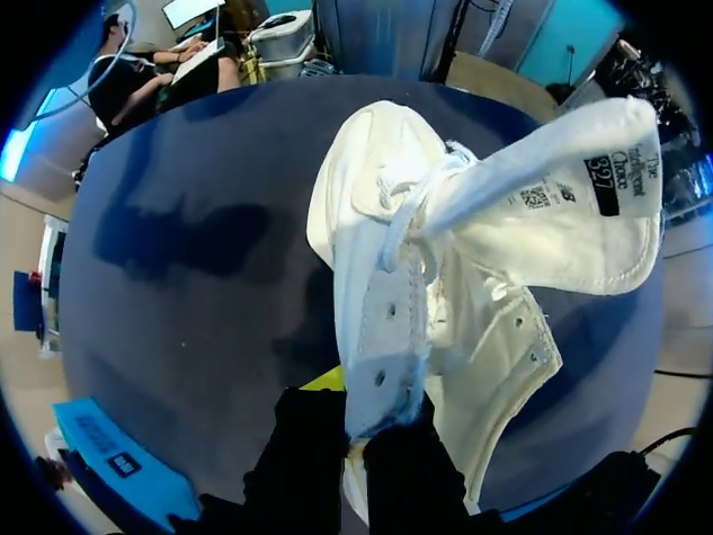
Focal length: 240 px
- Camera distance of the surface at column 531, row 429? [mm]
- about 182 millimetres
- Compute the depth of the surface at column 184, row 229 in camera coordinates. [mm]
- about 242 millimetres
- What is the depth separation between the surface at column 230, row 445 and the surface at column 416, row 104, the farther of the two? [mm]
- about 58 millimetres
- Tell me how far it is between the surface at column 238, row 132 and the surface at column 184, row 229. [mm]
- about 149 millimetres
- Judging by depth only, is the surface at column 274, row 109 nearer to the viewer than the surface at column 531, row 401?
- no
